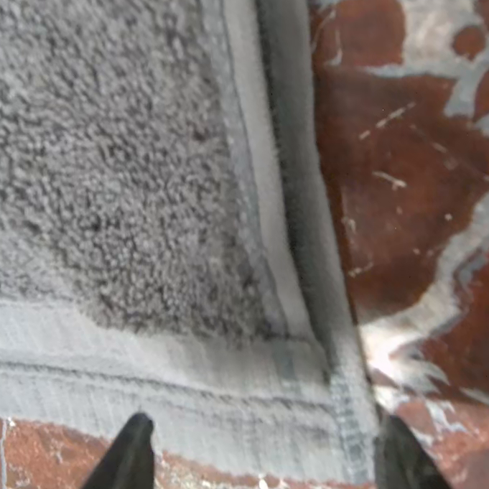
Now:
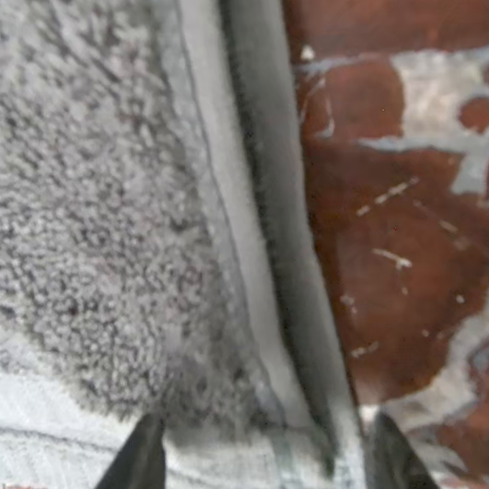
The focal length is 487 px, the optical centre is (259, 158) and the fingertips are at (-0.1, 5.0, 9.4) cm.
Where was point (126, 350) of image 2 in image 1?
[143, 265]
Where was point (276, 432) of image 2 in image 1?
[279, 342]
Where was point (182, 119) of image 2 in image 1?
[210, 35]
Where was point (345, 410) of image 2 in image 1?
[345, 329]
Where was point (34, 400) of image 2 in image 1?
[48, 327]
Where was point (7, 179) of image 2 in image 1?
[43, 98]
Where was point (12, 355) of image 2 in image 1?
[32, 278]
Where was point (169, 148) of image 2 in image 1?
[197, 60]
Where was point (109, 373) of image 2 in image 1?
[126, 288]
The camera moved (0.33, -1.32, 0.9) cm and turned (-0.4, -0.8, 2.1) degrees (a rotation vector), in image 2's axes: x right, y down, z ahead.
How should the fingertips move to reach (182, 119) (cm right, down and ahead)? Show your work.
Same point in image 1: (210, 35)
Lens distortion: small, but non-square pixels can throw off triangulation
Estimated depth ≈ 7.4 cm
Right of the camera = (x - centre x) · depth / focal length = (182 - 259) · 7.4 / 487 = -1.2 cm
Down from the camera = (y - centre y) · depth / focal length = (119 - 158) · 7.4 / 487 = -0.6 cm
From the fingertips = (right, down, depth) - fingertips = (-1.2, -0.6, 7.4) - (-0.1, 5.0, 9.4) = (-1.1, -5.6, -2.0) cm
Between the fingers? no
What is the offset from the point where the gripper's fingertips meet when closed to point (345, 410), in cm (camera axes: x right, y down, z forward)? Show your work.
Same point in image 1: (345, 329)
Lens distortion: small
Corrected for the turn = (345, 329) rotated by (0.4, 0.8, -2.1) degrees = (358, 322)
Disparity in y = 322 - 410 = -88 px
Pixels from centre = 322 - 158 = 164 px
Depth = (focal length · move down - pixels from centre · move ahead) / disparity = (487 · (-1.32) - 164 · 0.9) / (-88) = (-642.84 - 147.6) / (-88) = -790.44 / (-88) = 9.0 cm
Right of the camera ≈ 1.6 cm
Down from the camera ≈ 4.3 cm
From the fingertips = (right, down, depth) - fingertips = (1.6, 4.3, 9.0) - (-0.1, 5.0, 9.4) = (1.7, -0.7, -0.4) cm
Between the fingers? yes
